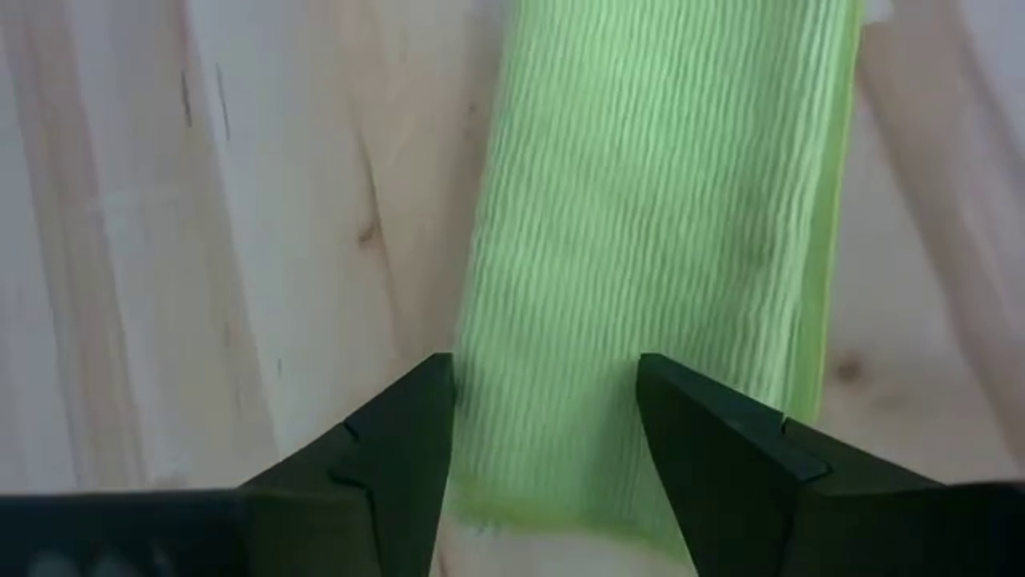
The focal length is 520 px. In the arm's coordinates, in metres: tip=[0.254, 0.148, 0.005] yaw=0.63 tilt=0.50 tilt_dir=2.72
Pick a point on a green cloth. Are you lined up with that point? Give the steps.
Green cloth: at (657, 233)
Spot straight below the gripper: (565, 371)
Offset right in the picture ≈ 0.020 m
Offset up in the picture ≈ 0.031 m
Picture right, in the arm's axes = (cos(yaw), sin(yaw)) = (cos(0.63), sin(0.63)) = (0.808, 0.589)
Picture up, in the arm's axes = (-sin(yaw), cos(yaw)) = (-0.589, 0.808)
Move = offset right × picture right + offset up × picture up = 0.020 × (0.808, 0.589) + 0.031 × (-0.589, 0.808) = (-0.002, 0.037) m
Target = tip + move = (0.254, 0.148) + (-0.002, 0.037) = (0.252, 0.185) m
Distance to move = √((-0.002)² + 0.037²) = 0.037 m
Lined up (within 0.02 m)? 0.037 ≥ 0.02, so no
